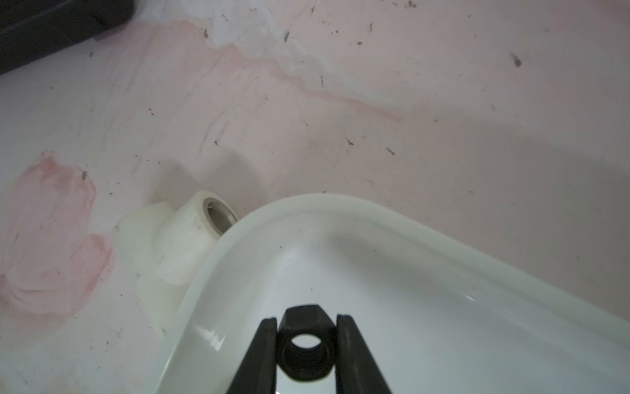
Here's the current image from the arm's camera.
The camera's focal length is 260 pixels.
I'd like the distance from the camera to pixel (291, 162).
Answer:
0.150 m
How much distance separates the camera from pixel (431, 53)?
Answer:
0.142 m
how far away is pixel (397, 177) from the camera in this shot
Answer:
0.140 m
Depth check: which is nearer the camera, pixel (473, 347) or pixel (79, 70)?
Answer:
pixel (473, 347)
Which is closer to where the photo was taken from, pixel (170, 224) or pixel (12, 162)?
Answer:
pixel (170, 224)
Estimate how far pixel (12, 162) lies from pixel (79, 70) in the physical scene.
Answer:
0.084 m
